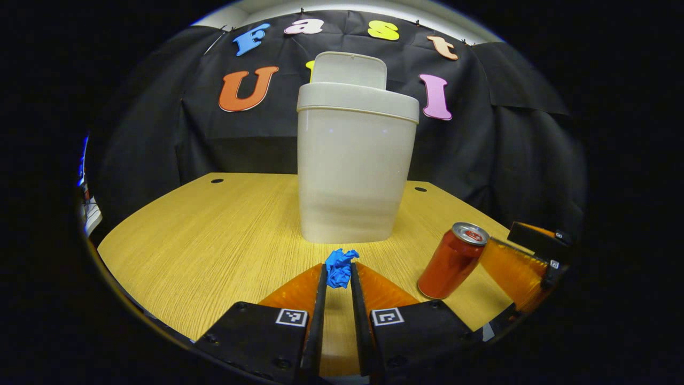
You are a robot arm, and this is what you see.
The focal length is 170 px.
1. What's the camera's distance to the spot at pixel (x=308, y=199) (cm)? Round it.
25 cm.
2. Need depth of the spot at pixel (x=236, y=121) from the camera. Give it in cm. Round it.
59 cm.
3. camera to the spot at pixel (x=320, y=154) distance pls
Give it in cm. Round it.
22 cm.
